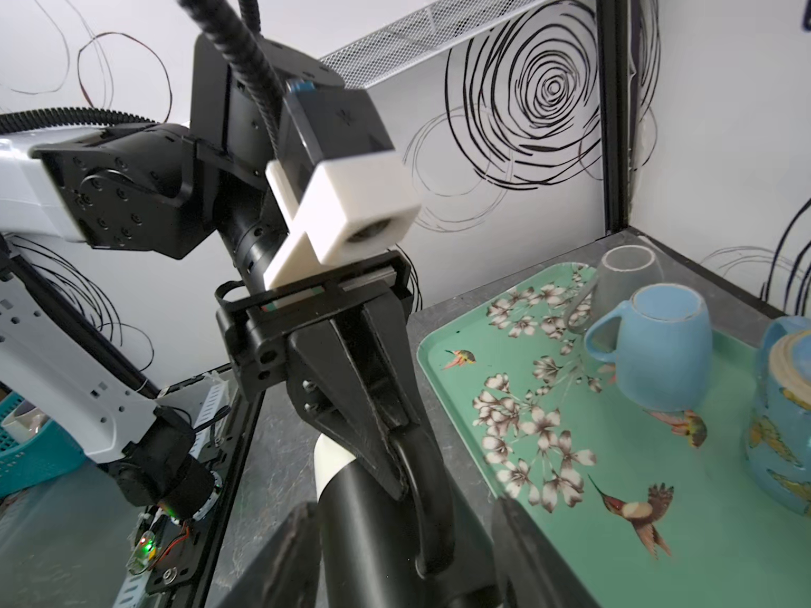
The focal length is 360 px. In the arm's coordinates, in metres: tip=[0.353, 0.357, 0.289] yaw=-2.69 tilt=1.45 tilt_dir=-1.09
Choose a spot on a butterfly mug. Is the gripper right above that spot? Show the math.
Butterfly mug: pixel (799, 449)
Going straight down, the gripper lands at: (453, 606)
Offset right in the picture ≈ 0.230 m
Offset up in the picture ≈ 0.102 m
Picture right, in the arm's axes = (cos(yaw), sin(yaw)) = (cos(-2.69), sin(-2.69)) = (-0.900, -0.436)
Picture up, in the arm's axes = (-sin(yaw), cos(yaw)) = (0.436, -0.900)
Move = offset right × picture right + offset up × picture up = 0.230 × (-0.900, -0.436) + 0.102 × (0.436, -0.900) = (-0.163, -0.192) m
Target = tip + move = (0.353, 0.357) + (-0.163, -0.192) = (0.190, 0.165) m
Length of the move = √((-0.163)² + (-0.192)²) = 0.252 m
Lined up (within 0.02 m)? 0.252 ≥ 0.02, so no
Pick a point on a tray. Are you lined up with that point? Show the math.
Tray: pixel (761, 570)
Going straight down, the gripper lands at: (453, 606)
Offset right in the picture ≈ 0.191 m
Offset up in the picture ≈ 0.064 m
Picture right, in the arm's axes = (cos(yaw), sin(yaw)) = (cos(-2.69), sin(-2.69)) = (-0.900, -0.436)
Picture up, in the arm's axes = (-sin(yaw), cos(yaw)) = (0.436, -0.900)
Move = offset right × picture right + offset up × picture up = 0.191 × (-0.900, -0.436) + 0.064 × (0.436, -0.900) = (-0.144, -0.141) m
Target = tip + move = (0.353, 0.357) + (-0.144, -0.141) = (0.209, 0.216) m
Length of the move = √((-0.144)² + (-0.141)²) = 0.202 m
Lined up (within 0.02 m)? 0.202 ≥ 0.02, so no
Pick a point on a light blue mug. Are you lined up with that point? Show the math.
Light blue mug: pixel (662, 357)
Going straight down, the gripper lands at: (453, 606)
Offset right in the picture ≈ 0.198 m
Offset up in the picture ≈ 0.205 m
Picture right, in the arm's axes = (cos(yaw), sin(yaw)) = (cos(-2.69), sin(-2.69)) = (-0.900, -0.436)
Picture up, in the arm's axes = (-sin(yaw), cos(yaw)) = (0.436, -0.900)
Move = offset right × picture right + offset up × picture up = 0.198 × (-0.900, -0.436) + 0.205 × (0.436, -0.900) = (-0.089, -0.271) m
Target = tip + move = (0.353, 0.357) + (-0.089, -0.271) = (0.264, 0.086) m
Length of the move = √((-0.089)² + (-0.271)²) = 0.285 m
Lined up (within 0.02 m)? 0.285 ≥ 0.02, so no
